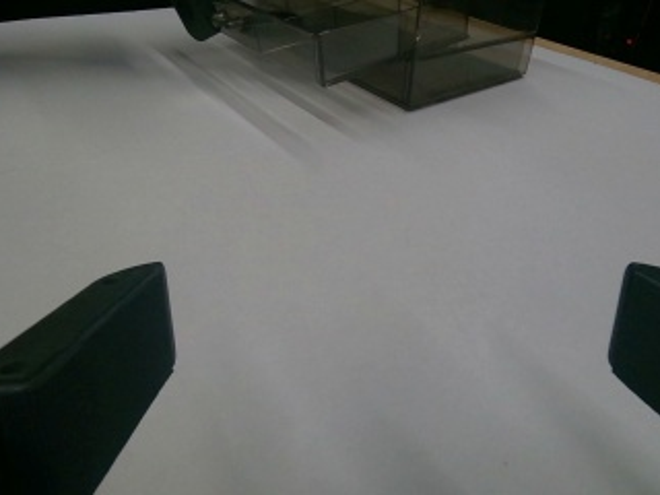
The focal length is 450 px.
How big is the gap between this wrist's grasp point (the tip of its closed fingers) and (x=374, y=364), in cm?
5.3

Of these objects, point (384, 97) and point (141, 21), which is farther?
point (141, 21)

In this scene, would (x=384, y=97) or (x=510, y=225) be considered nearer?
(x=510, y=225)

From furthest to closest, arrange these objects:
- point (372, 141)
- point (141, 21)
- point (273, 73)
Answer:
point (141, 21) > point (273, 73) > point (372, 141)

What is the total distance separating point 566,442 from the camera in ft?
0.43

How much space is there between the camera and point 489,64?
0.34 meters

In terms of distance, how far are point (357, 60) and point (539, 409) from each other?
229mm

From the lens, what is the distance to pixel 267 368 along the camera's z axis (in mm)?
152

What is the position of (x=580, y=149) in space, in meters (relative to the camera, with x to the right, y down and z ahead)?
(0.160, -0.063, 0.277)

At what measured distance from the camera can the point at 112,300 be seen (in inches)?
2.82

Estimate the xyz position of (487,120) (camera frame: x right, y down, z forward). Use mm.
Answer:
(111, -89, 309)

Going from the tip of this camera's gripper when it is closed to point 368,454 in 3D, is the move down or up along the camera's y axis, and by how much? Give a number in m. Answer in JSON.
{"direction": "down", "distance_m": 0.053}

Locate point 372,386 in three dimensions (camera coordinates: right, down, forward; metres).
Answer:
(0.014, 0.045, 0.146)

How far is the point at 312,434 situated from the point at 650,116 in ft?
1.11

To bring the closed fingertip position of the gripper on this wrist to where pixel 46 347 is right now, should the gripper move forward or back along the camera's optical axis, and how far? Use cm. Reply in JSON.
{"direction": "back", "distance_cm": 5.1}

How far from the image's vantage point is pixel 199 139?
0.929 feet

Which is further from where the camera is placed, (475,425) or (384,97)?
(384,97)

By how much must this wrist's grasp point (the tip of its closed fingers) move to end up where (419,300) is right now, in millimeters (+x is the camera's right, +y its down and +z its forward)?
(21, 14, 65)

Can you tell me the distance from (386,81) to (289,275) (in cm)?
19.9

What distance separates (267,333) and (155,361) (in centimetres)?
8.5

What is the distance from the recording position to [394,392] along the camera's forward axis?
144 millimetres

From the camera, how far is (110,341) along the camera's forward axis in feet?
0.22

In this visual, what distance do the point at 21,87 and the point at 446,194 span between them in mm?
328

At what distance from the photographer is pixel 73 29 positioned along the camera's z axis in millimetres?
475

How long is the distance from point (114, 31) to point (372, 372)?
0.48m

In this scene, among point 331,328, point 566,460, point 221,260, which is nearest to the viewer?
point 566,460

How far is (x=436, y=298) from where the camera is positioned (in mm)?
177
